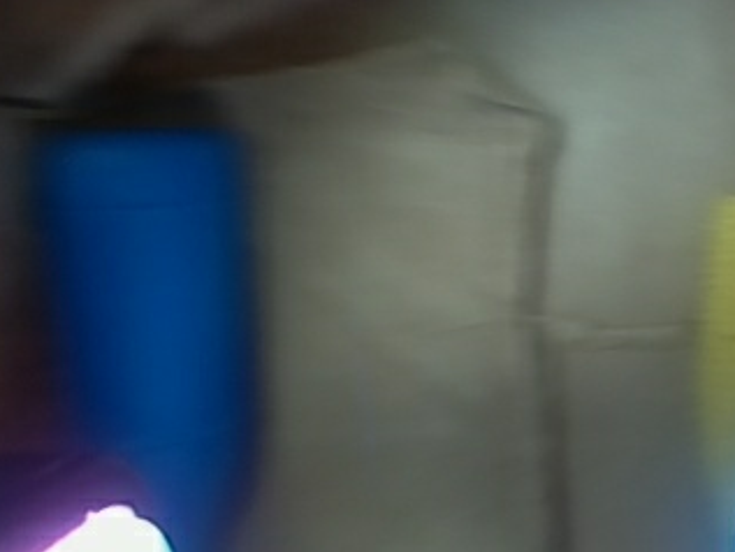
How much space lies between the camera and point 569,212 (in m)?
0.150

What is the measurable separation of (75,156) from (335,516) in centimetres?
9.4

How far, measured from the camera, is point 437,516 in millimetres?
163

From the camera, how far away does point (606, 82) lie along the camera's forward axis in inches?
5.75

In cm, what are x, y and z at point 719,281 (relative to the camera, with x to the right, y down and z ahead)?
(6.5, 0.1, 13.8)

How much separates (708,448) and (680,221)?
0.141 feet

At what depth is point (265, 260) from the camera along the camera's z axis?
177 mm

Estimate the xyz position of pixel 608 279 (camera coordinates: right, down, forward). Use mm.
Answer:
(47, 1, 148)

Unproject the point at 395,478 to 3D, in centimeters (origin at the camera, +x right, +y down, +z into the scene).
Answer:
(0.6, 4.3, 16.6)

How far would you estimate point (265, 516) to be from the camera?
0.584 feet

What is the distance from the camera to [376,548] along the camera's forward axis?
0.551ft

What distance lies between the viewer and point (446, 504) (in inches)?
6.37

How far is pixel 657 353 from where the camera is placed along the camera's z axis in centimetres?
14.5

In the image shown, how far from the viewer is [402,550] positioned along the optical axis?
166 millimetres

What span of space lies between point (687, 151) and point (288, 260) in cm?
8.8
